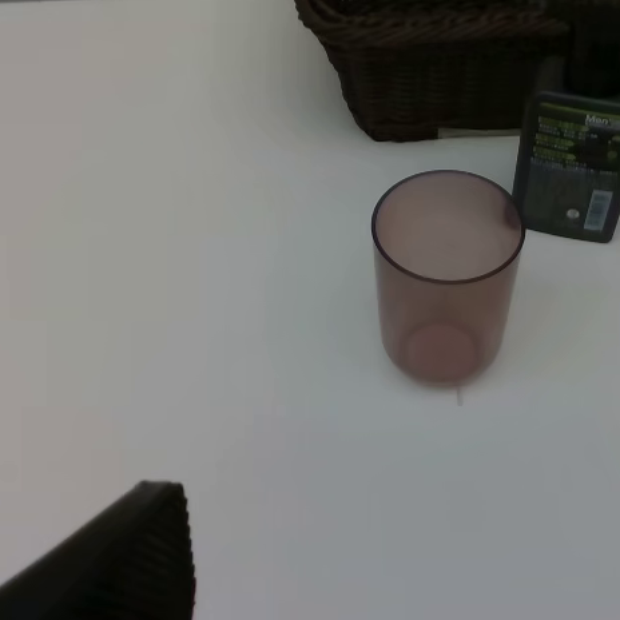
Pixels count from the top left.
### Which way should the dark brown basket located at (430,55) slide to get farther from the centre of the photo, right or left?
right

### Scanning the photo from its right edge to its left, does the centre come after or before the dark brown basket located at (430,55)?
after

